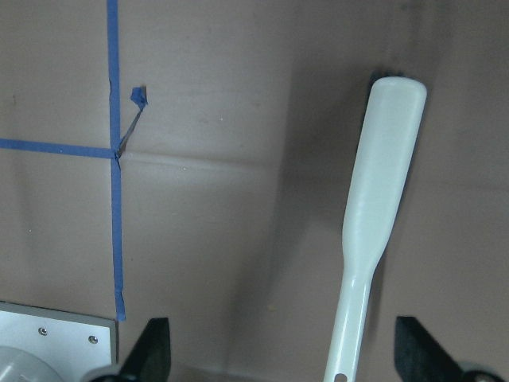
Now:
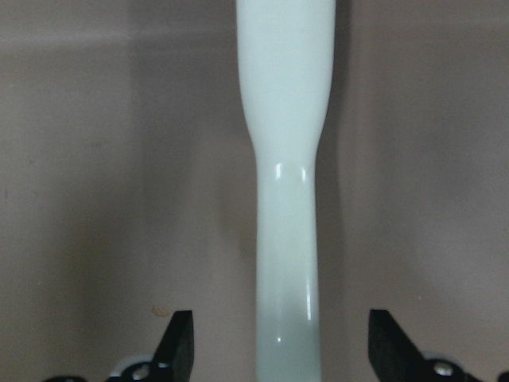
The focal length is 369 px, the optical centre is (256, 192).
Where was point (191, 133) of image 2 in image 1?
[304, 222]
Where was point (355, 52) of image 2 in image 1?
[411, 193]
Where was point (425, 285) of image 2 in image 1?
[426, 327]
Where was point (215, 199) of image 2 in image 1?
[311, 258]
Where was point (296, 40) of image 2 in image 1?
[377, 220]
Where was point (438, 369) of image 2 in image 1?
on the gripper
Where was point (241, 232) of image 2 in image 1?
[322, 279]
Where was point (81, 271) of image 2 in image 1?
[229, 282]
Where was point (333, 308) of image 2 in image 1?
[368, 328]
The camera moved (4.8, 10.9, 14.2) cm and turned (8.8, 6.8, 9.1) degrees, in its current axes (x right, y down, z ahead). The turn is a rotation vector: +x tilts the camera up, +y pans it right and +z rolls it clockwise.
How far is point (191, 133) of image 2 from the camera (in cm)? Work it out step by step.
Same point in image 1: (304, 222)
Lens distortion: small
Corrected for the turn = (304, 222) rotated by (-8.8, -6.8, -9.1) degrees = (269, 275)
Shift in y = 275 − 133 = 142 px
Pixels from centre = 275 − 192 = 83 px
Depth = (focal length × move down − pixels from centre × move ahead) / shift = (369 × 10.9 − 83 × 14.2) / 142 = (4022.1 − 1178.6) / 142 = 2843.5 / 142 = 20.0 cm
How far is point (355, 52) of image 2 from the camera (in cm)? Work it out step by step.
Same point in image 1: (411, 193)
Lens distortion: small
Corrected for the turn = (411, 193) rotated by (-8.8, -6.8, -9.1) degrees = (365, 228)
Shift in y = 228 − 52 = 176 px
Pixels from centre = 228 − 192 = 36 px
Depth = (focal length × move down − pixels from centre × move ahead) / shift = (369 × 10.9 − 36 × 14.2) / 176 = (4022.1 − 511.2) / 176 = 3510.9 / 176 = 19.9 cm
